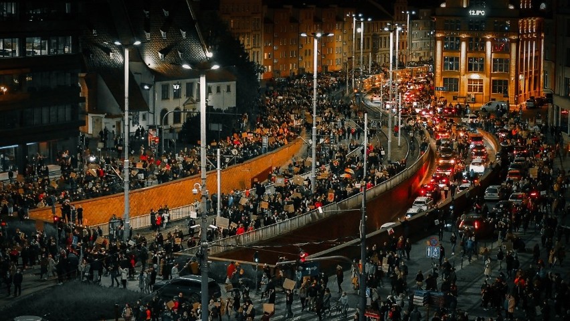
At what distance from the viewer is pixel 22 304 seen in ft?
157

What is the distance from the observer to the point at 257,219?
6247 cm

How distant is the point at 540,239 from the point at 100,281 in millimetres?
23389

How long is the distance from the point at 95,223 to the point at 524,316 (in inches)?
991

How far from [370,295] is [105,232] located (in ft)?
63.3

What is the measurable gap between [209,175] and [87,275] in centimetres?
2453

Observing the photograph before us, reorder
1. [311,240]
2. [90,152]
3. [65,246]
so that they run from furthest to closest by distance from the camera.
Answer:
[90,152] > [311,240] > [65,246]

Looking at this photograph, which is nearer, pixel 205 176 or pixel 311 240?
pixel 205 176

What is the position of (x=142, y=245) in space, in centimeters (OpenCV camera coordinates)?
(-608, 362, 5356)

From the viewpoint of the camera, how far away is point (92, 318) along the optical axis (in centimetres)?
4797

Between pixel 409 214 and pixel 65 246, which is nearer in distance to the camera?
pixel 65 246

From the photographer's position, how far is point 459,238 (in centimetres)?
6397

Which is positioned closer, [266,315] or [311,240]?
[266,315]

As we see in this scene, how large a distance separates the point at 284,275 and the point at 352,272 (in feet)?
12.0

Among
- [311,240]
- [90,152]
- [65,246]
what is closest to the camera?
[65,246]

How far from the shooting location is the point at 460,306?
5062cm

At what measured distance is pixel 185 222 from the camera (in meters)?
67.2

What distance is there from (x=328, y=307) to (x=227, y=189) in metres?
30.7

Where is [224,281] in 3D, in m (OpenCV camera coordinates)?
(-2.50, 4.96, 51.84)

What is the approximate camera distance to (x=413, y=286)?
54062 millimetres

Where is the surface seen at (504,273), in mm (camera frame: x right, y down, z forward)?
(9656, 4983, 55438)

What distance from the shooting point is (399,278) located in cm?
5125

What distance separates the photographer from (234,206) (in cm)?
6612
